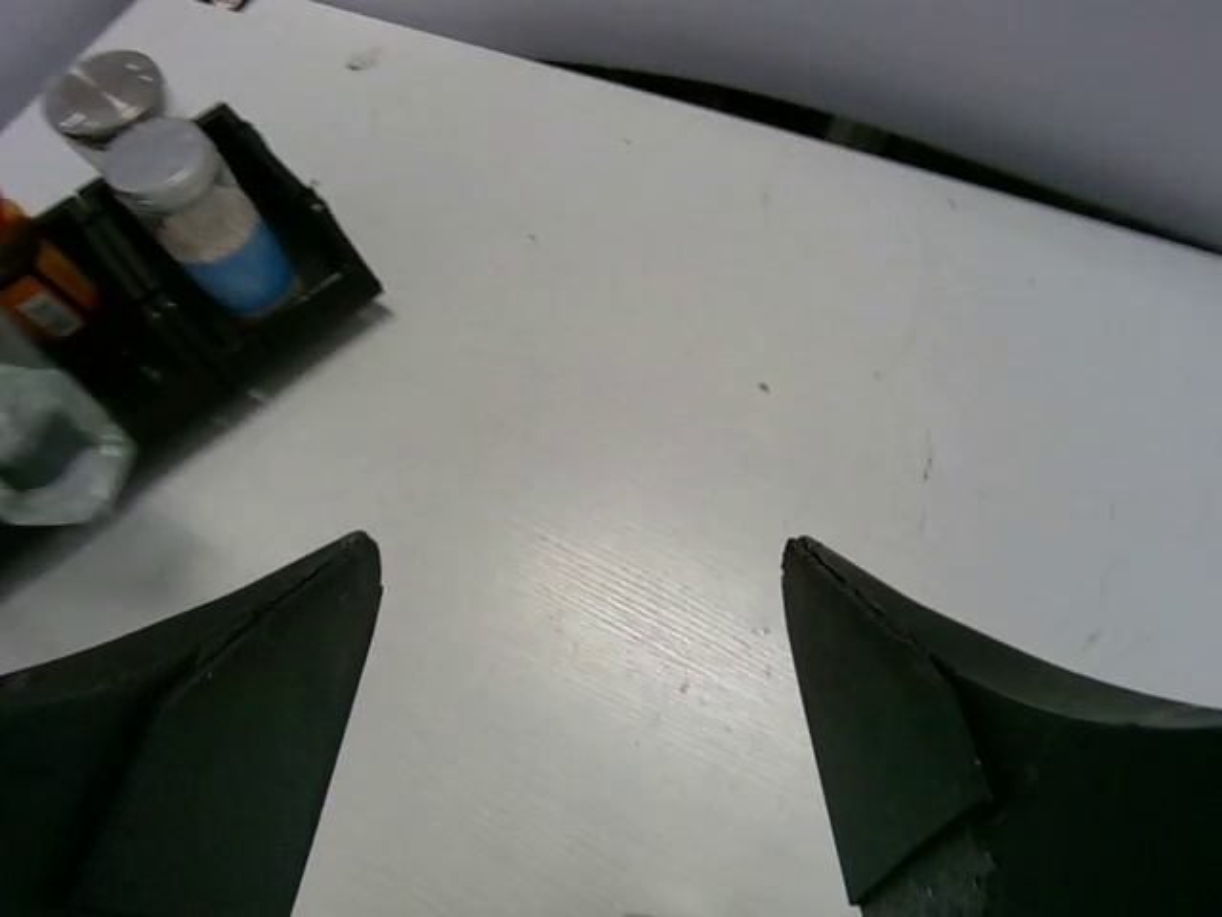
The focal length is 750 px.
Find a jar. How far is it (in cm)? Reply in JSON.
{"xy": [167, 172], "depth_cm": 40.1}
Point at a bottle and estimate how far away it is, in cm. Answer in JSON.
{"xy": [65, 457], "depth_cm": 35.1}
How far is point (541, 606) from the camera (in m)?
0.441
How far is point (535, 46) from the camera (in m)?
0.652
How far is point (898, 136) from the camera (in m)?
0.576
